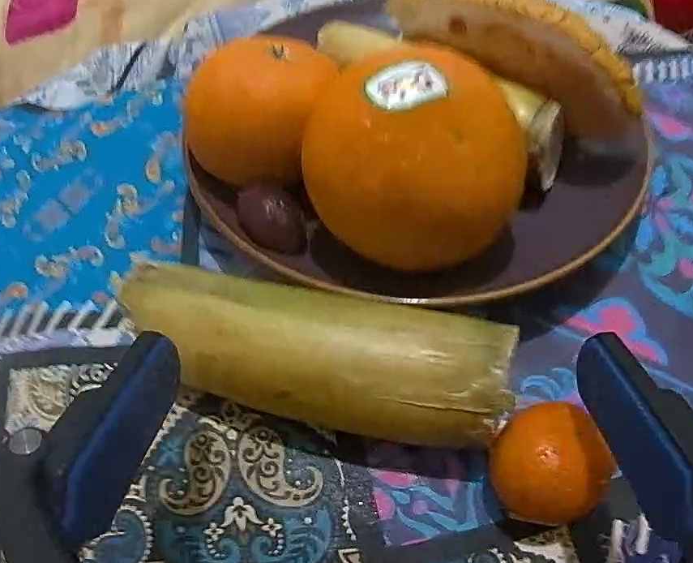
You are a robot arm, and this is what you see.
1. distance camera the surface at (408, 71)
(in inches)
4.7 inches
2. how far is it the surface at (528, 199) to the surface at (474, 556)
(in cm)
12.6 centimetres
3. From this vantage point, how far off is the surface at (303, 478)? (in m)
0.136 metres
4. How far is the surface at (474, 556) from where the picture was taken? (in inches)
4.7 inches
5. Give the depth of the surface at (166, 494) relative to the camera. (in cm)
13.3 centimetres
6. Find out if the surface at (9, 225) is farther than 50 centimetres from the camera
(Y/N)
N
